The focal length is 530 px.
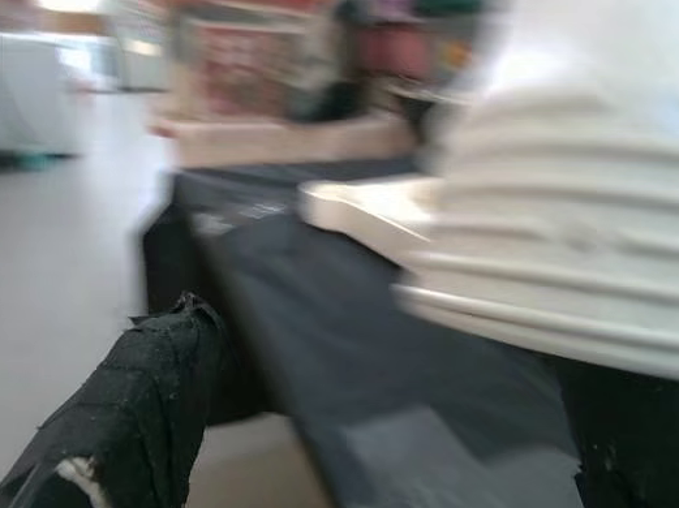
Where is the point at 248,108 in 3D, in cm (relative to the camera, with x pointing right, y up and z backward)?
(-18.5, 29.3, -107.7)

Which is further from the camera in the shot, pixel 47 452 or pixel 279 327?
pixel 279 327

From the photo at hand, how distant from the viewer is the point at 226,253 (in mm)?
467

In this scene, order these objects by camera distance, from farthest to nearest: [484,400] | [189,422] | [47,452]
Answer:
[484,400]
[189,422]
[47,452]

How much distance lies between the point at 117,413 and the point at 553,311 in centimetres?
5.6

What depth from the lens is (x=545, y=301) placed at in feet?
0.220

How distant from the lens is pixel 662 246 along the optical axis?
6.5cm

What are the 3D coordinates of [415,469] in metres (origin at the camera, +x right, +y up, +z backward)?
(0.036, -0.102, -0.247)

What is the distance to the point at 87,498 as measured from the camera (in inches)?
2.37

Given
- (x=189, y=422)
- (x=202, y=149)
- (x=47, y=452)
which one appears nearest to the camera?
(x=47, y=452)

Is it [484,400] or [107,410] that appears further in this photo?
[484,400]

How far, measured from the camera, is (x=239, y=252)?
0.469 meters

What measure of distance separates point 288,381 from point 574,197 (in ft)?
0.861

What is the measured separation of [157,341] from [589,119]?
68 mm

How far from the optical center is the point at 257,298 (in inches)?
15.54

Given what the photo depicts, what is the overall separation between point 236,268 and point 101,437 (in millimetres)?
382

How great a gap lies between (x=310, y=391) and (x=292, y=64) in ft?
2.943

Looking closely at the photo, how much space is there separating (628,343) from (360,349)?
27.8cm

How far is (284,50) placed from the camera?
105.4 cm

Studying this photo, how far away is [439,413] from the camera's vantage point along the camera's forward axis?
0.284m

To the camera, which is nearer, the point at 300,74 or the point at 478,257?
the point at 478,257

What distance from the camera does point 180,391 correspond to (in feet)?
0.258

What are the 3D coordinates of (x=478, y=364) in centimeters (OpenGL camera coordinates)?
(8.7, -6.9, -32.7)
